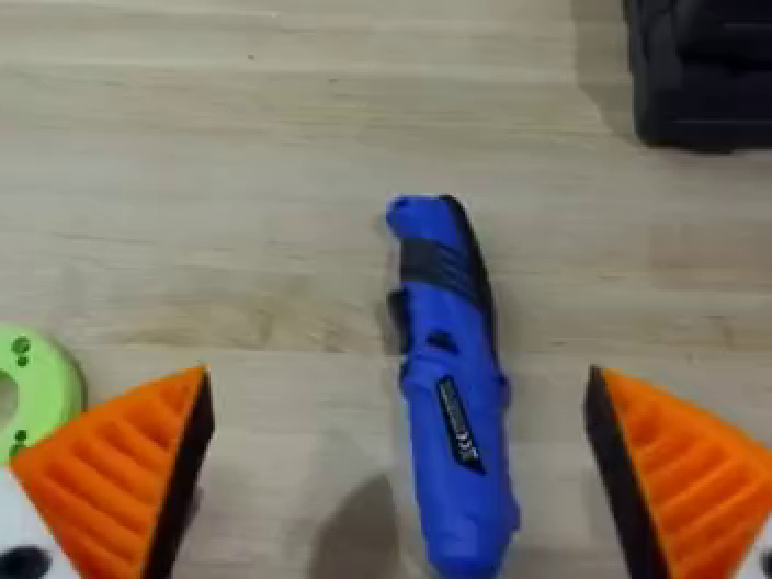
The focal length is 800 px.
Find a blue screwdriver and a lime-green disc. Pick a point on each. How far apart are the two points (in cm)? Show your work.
Blue screwdriver: pixel (441, 301), depth ≈ 41.1 cm
Lime-green disc: pixel (3, 349), depth ≈ 42.1 cm
Difference across the image ≈ 23.1 cm
Depth difference = 42.1 − 41.1 = 1.0 cm
Total distance = √(difference across the image² + depth difference²) = √(23.1² + 1.0²) = 23.1 cm
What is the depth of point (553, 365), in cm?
43.9
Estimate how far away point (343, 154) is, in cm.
48.1
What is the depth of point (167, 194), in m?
0.473
